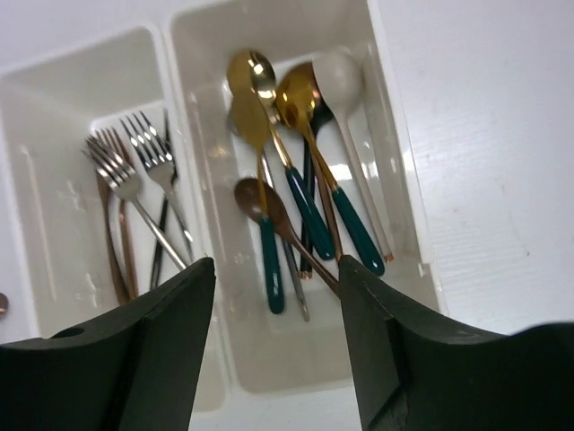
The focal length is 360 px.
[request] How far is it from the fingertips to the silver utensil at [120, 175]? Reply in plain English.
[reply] It measures 232 millimeters.
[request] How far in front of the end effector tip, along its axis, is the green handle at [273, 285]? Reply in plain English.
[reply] It's 69 millimeters.
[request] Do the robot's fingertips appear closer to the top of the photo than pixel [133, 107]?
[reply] No.
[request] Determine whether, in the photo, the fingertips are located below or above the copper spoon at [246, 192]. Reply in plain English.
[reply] In the photo, the fingertips are below the copper spoon at [246, 192].
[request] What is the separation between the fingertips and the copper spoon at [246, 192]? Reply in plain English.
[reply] Distance is 151 millimeters.
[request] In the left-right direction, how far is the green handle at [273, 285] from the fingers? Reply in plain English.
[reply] 7 millimeters to the left, approximately.
